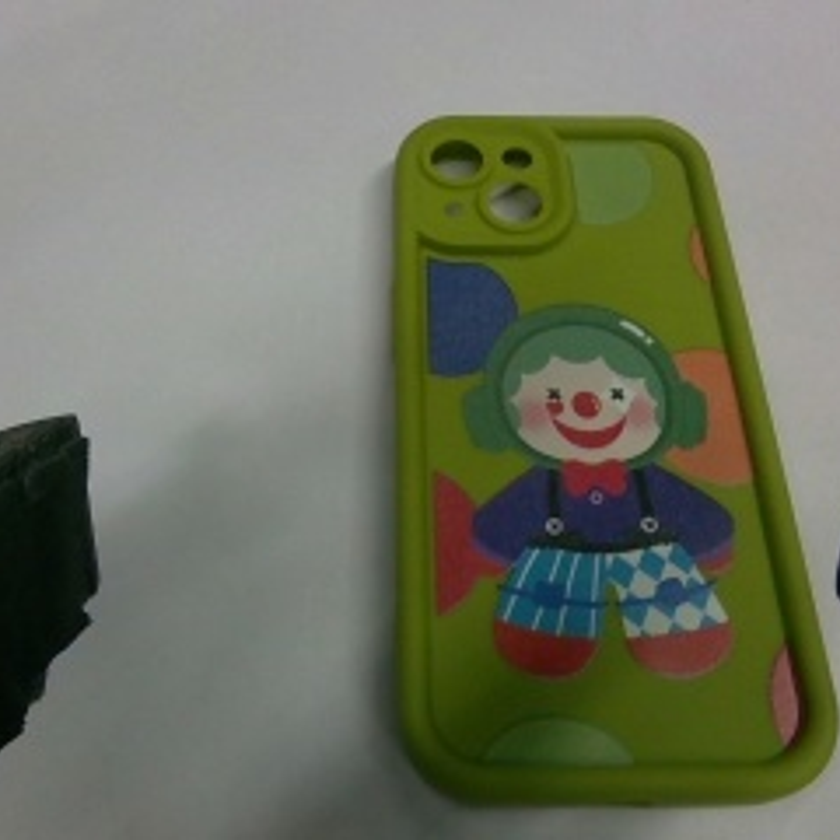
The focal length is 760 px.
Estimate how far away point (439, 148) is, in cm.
18.3
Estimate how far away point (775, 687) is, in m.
0.131
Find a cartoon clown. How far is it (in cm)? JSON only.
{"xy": [603, 533], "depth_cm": 14.3}
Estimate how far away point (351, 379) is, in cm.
16.9
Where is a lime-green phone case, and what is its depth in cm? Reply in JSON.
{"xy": [614, 663], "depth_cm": 13.3}
